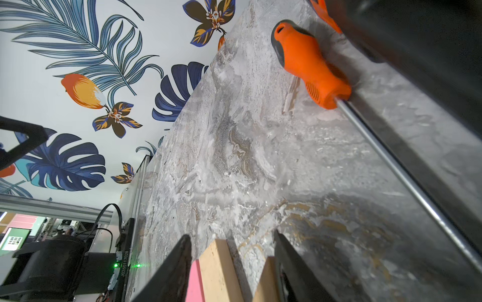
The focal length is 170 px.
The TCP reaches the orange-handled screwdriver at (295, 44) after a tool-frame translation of 1.9 in to the right, 3.8 in up and 3.8 in forward.
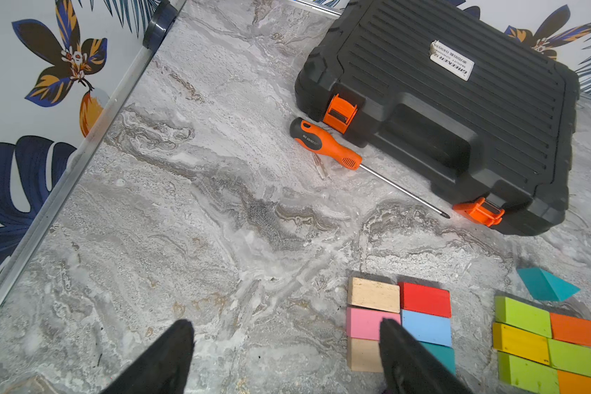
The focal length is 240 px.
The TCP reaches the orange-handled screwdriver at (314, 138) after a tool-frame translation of 1.5 in to the right, 0.5 in up and 10.3 in forward.
